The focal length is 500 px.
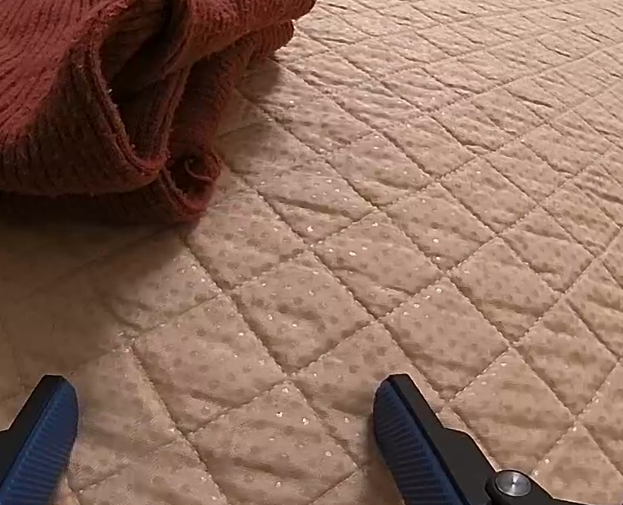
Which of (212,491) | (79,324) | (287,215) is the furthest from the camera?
(287,215)

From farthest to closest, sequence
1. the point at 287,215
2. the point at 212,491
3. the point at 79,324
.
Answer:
the point at 287,215 → the point at 79,324 → the point at 212,491

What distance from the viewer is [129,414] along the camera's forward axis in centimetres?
11.1

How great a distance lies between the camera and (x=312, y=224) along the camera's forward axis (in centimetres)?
15.6

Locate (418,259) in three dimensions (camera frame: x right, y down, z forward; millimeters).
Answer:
(33, 2, 153)

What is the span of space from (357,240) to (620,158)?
158 millimetres

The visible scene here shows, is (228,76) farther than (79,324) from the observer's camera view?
Yes

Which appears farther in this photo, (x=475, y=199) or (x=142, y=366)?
(x=475, y=199)

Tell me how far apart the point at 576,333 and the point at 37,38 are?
0.205 metres

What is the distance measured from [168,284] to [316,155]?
0.073 meters

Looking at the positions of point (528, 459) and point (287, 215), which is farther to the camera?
point (287, 215)

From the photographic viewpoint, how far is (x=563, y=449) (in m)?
0.119

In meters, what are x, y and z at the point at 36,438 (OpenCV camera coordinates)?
(-0.052, 0.037, 0.082)

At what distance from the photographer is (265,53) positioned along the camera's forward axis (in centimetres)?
20.7

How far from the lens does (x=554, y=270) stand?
158mm

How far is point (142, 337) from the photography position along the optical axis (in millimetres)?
124

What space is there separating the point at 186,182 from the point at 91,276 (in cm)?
4.1

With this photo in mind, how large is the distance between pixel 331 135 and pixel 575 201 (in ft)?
0.337

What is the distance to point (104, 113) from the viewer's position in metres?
0.109

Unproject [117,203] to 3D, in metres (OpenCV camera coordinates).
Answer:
(-0.059, -0.015, 0.146)

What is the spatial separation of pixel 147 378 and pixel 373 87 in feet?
0.512

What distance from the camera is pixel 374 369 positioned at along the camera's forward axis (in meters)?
0.128

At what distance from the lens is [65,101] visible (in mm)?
106
